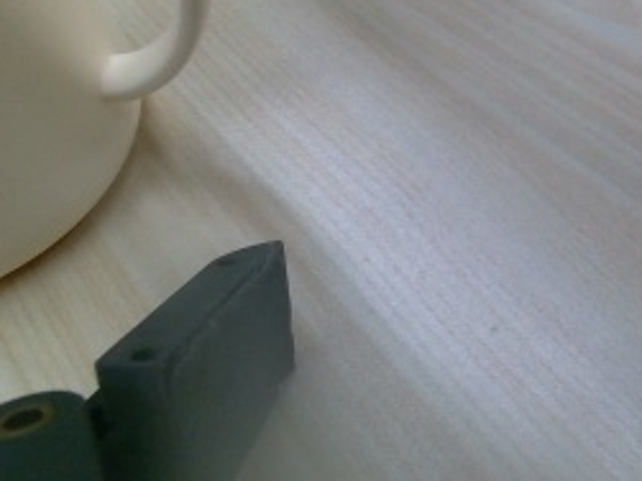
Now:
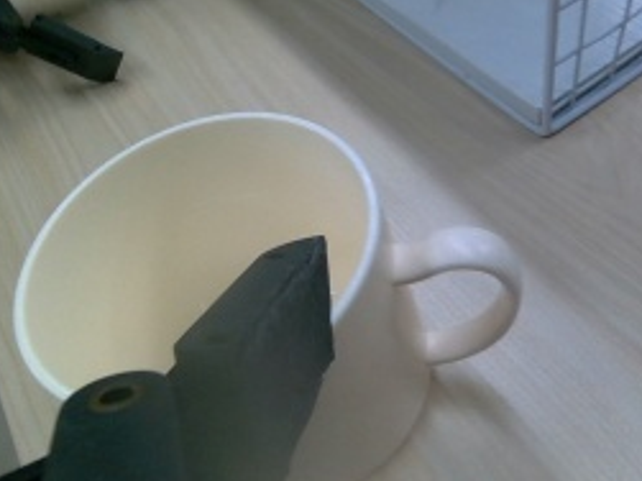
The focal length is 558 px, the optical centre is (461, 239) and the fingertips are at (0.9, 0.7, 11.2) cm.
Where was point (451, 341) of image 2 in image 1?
[144, 67]
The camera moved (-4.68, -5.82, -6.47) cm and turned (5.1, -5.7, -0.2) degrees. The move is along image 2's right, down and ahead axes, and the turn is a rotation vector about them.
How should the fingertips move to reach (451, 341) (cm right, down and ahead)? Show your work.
In image 1: (144, 67)
Lens distortion: small
With the camera's turn undone = (144, 67) rotated by (-5.1, 5.7, 0.2) degrees = (220, 126)
Parallax in x = 220 − 451 = -231 px
Pixels from centre = 220 − 461 = -241 px
Depth = (focal length × move right − pixels from centre × move ahead) ÷ parallax = (558 × (-4.68) − (-241) × (-6.47)) ÷ (-231) = (-2611.44 − 1559.27) ÷ (-231) = -4170.71 ÷ (-231) = 18.1 cm
Right of the camera = (x − centre x) × depth ÷ focal length = (451 − 461) × 18.1 ÷ 558 = -0.3 cm
Down from the camera = (y − centre y) × depth ÷ focal length = (341 − 239) × 18.1 ÷ 558 = 3.3 cm
From the fingertips = (right, down, depth) − fingertips = (-0.3, 3.3, 18.1) − (0.9, 0.7, 11.2) = (-1.2, 2.6, 6.9) cm
Is that point where the fingertips would close? no
